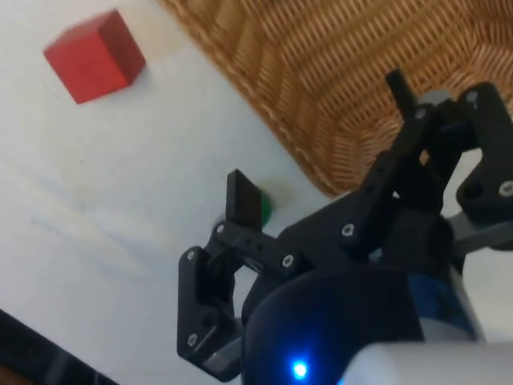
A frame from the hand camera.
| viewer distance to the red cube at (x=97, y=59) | 363 mm |
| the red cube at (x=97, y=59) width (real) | 66 mm |
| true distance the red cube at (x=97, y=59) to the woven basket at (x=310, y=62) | 163 mm |
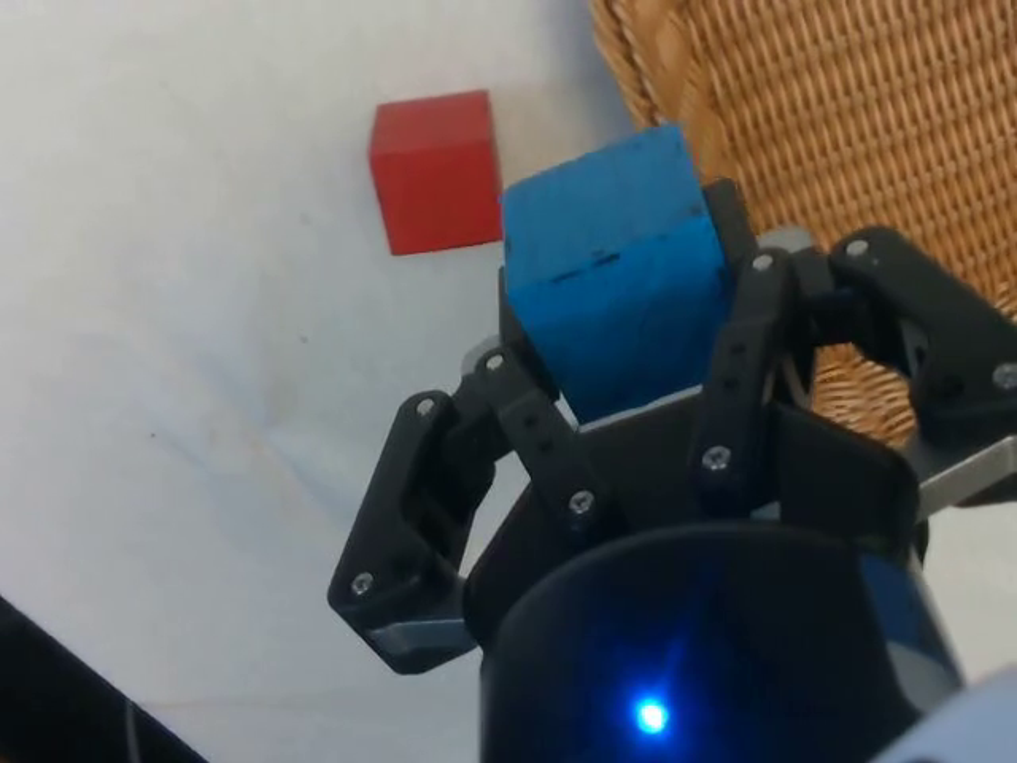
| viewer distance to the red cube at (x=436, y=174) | 390 mm |
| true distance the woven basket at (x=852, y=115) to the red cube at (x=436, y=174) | 182 mm |
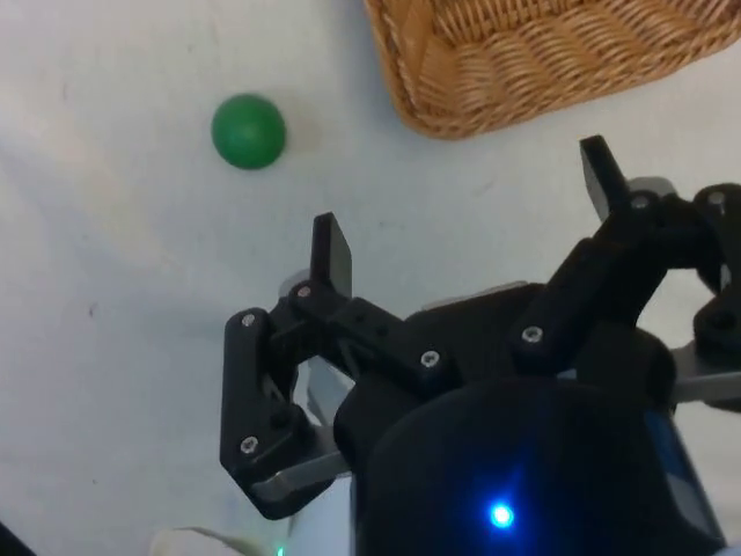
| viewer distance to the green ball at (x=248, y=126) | 398 mm |
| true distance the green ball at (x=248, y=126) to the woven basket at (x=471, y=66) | 129 mm |
